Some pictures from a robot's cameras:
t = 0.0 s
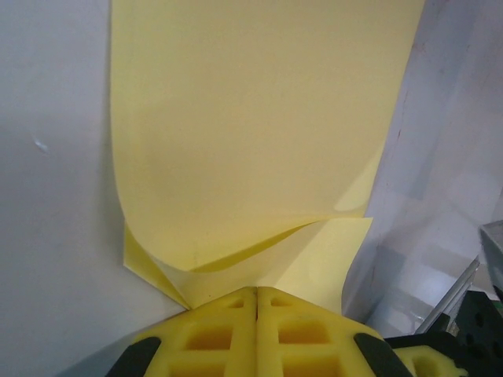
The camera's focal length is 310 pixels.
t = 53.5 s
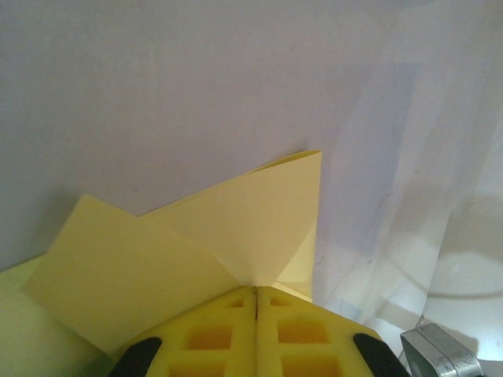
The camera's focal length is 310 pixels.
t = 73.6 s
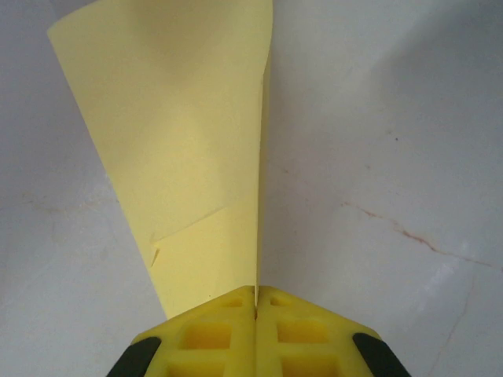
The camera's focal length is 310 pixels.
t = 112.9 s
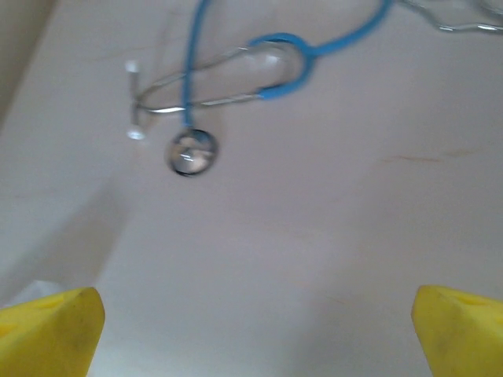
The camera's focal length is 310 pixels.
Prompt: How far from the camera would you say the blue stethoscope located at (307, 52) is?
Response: 28.3 centimeters

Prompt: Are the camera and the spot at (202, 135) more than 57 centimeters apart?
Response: No

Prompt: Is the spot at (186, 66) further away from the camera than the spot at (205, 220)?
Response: Yes

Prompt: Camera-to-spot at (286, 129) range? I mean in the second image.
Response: 9.1 centimeters

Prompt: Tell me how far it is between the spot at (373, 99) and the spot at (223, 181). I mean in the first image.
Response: 7.1 centimeters

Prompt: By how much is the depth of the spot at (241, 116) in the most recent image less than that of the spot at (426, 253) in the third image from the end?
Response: 12.2 centimeters

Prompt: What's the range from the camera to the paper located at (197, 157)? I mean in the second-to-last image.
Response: 12.2 centimeters

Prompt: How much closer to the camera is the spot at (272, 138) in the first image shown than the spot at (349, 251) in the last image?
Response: 14.4 centimeters

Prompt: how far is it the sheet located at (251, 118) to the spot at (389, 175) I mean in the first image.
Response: 9.4 centimeters

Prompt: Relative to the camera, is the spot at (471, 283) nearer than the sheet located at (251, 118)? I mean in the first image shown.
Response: No

